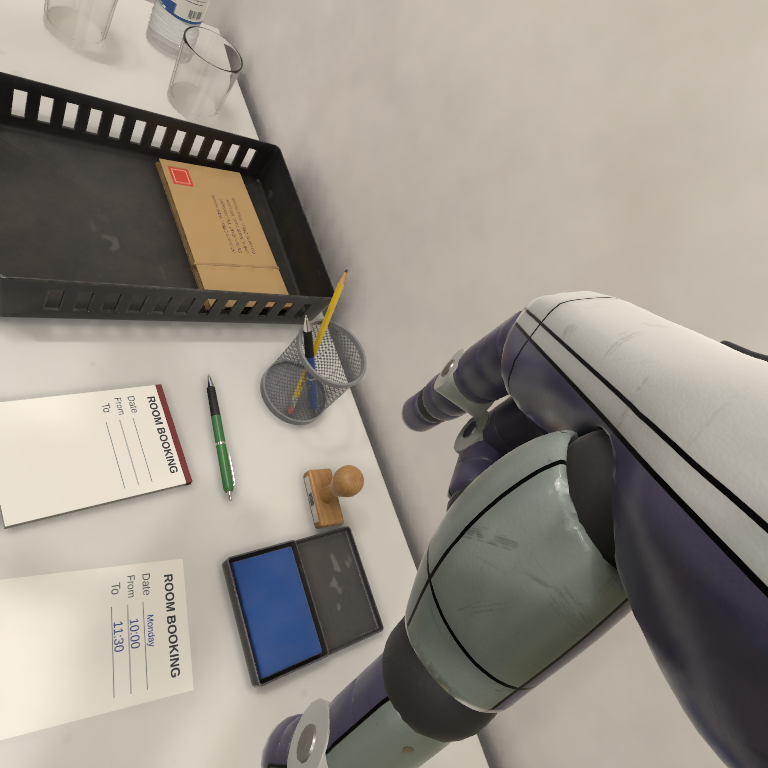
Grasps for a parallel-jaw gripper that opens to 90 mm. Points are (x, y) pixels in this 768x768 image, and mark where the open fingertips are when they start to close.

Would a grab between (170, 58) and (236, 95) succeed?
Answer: Yes

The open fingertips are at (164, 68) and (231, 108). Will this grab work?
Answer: No

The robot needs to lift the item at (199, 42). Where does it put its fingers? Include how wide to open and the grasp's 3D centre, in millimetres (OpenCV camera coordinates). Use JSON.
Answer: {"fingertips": [[173, 48], [238, 87]], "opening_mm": 90, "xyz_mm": [-241, -430, 752]}

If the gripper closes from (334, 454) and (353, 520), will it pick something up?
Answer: Yes

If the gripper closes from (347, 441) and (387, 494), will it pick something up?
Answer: No

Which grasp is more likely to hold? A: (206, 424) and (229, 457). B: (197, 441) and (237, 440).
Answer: B

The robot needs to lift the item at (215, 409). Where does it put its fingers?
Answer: [[202, 437], [231, 436]]

